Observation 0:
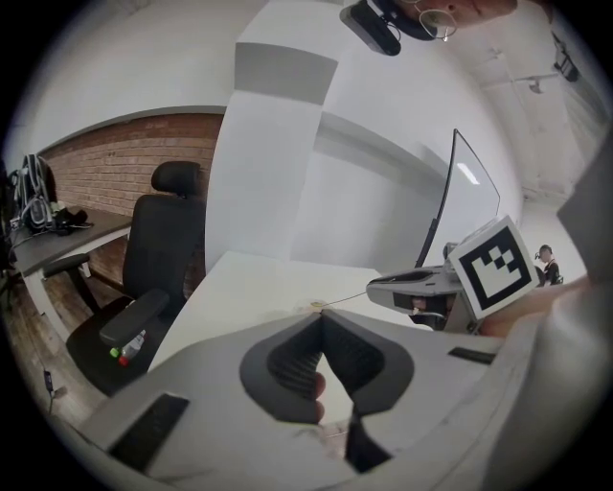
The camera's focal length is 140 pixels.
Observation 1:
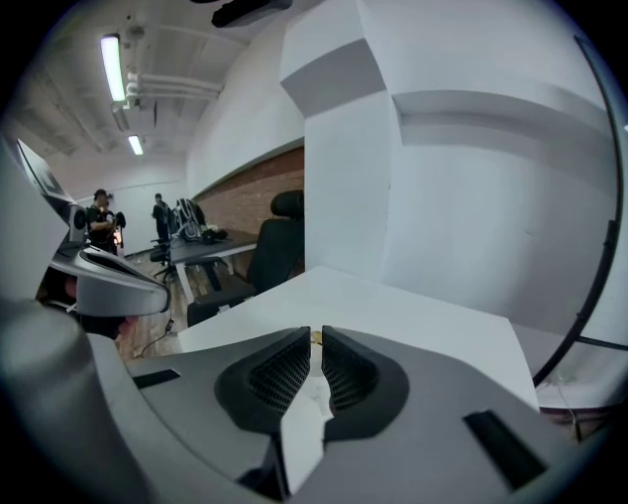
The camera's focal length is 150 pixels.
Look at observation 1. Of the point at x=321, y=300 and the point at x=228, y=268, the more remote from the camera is the point at x=228, y=268.
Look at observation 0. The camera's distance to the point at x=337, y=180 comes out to 763 mm.
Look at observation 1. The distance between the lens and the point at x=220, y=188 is 1816 mm.
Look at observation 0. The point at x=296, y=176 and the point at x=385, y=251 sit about 801 mm from each other.
